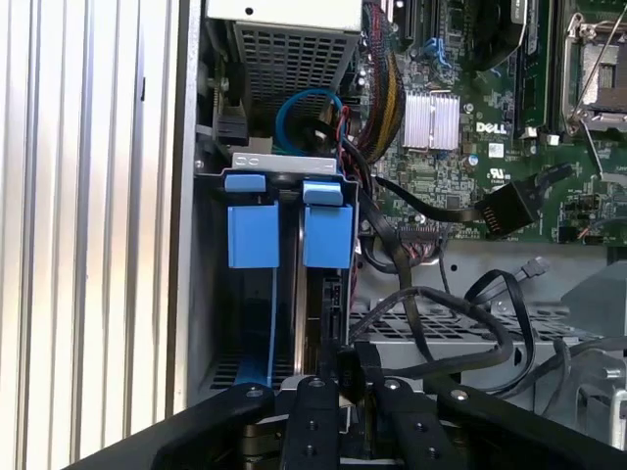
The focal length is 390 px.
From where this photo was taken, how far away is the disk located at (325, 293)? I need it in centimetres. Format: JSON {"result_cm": 17}
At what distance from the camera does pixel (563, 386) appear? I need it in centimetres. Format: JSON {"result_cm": 19}
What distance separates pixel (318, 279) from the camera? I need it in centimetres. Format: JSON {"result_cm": 17}
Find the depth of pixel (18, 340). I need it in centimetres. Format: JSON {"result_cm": 30}
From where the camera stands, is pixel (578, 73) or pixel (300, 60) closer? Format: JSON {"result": "pixel (300, 60)"}
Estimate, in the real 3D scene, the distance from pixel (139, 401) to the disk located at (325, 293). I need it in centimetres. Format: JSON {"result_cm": 23}
